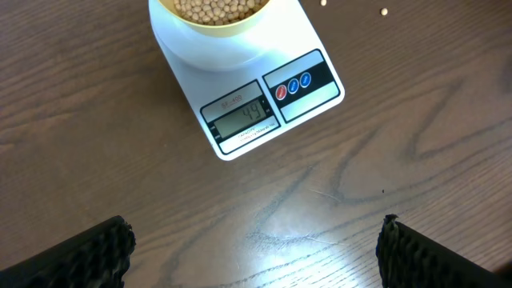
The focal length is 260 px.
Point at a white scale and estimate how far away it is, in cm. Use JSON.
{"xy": [253, 99], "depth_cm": 26.9}
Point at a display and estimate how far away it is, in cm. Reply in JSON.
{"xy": [250, 114], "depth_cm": 27.0}
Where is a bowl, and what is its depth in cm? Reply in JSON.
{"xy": [228, 30], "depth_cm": 22.5}
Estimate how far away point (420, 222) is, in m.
0.282
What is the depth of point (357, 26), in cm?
29.5
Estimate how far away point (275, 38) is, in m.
0.260
